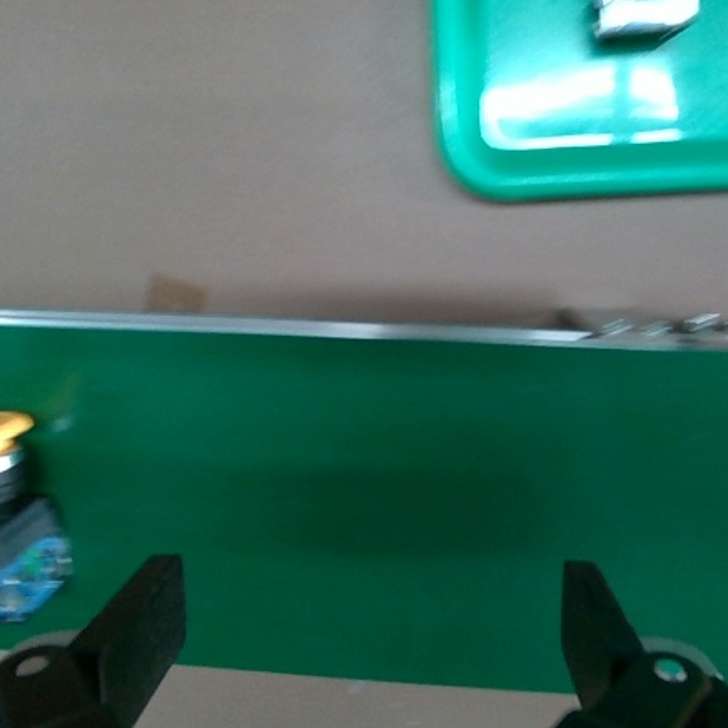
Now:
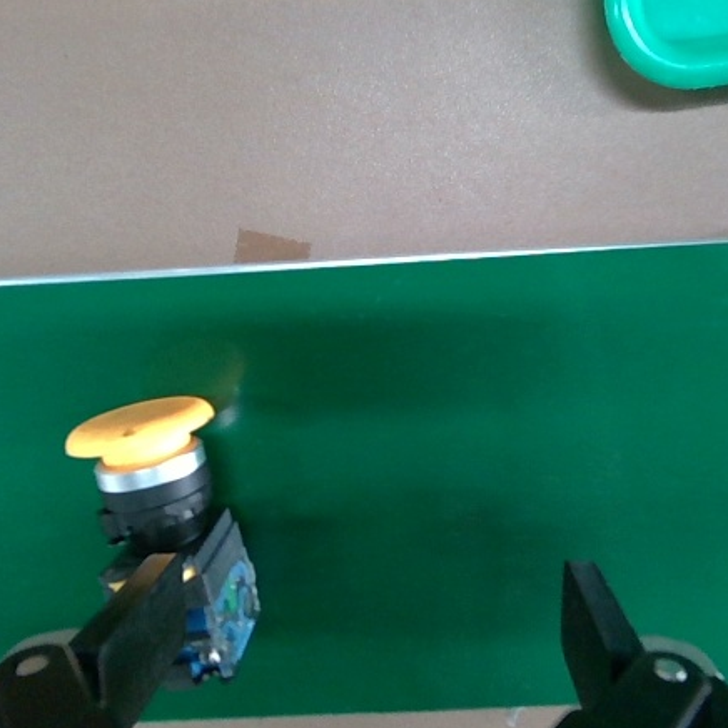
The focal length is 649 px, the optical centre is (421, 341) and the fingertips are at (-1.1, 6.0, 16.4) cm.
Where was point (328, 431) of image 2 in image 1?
[153, 447]
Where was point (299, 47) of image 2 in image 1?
[198, 134]
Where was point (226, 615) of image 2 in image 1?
[23, 576]
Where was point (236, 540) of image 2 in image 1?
[47, 521]
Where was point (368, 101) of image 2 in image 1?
[254, 180]
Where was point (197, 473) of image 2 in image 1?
[10, 471]
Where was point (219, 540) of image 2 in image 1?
[26, 520]
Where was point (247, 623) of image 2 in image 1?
[52, 583]
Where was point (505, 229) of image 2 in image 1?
[368, 290]
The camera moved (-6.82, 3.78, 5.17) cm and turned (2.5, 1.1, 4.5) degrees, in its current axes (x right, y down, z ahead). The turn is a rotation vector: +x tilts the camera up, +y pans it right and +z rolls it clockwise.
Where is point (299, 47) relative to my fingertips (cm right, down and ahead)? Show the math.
Same point in image 1: (198, 134)
Lens distortion: small
With the camera's turn undone = (198, 134) rotated by (-2.5, -1.1, -4.5) degrees = (172, 182)
Disparity in y = 182 − 47 = 135 px
Pixels from centre = 182 − 341 = -159 px
Depth = (focal length × move down − pixels from centre × move ahead) ÷ disparity = (649 × 3.78 − (-159) × 5.17) ÷ 135 = (2453.22 − (-822.03)) ÷ 135 = 3275.25 ÷ 135 = 24.3 cm
Right of the camera = (x − centre x) × depth ÷ focal length = (299 − 421) × 24.3 ÷ 649 = -4.6 cm
Down from the camera = (y − centre y) × depth ÷ focal length = (47 − 341) × 24.3 ÷ 649 = -11.0 cm
From the fingertips = (right, down, depth) − fingertips = (-4.6, -11.0, 24.3) − (-1.1, 6.0, 16.4) = (-3.5, -17.0, 7.9) cm
Between the fingers? no
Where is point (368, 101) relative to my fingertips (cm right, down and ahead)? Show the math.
Same point in image 1: (254, 180)
Lens distortion: small
With the camera's turn undone = (254, 180) rotated by (-2.5, -1.1, -4.5) degrees = (231, 223)
Disparity in x = 231 − 368 = -137 px
Pixels from centre = 231 − 421 = -190 px
Depth = (focal length × move right − pixels from centre × move ahead) ÷ disparity = (649 × (-6.82) − (-190) × 5.17) ÷ (-137) = (-4426.18 − (-982.3)) ÷ (-137) = -3443.88 ÷ (-137) = 25.1 cm
Right of the camera = (x − centre x) × depth ÷ focal length = (368 − 421) × 25.1 ÷ 649 = -2.0 cm
Down from the camera = (y − centre y) × depth ÷ focal length = (101 − 341) × 25.1 ÷ 649 = -9.3 cm
From the fingertips = (right, down, depth) − fingertips = (-2.0, -9.3, 25.1) − (-1.1, 6.0, 16.4) = (-0.9, -15.3, 8.7) cm
Between the fingers? no
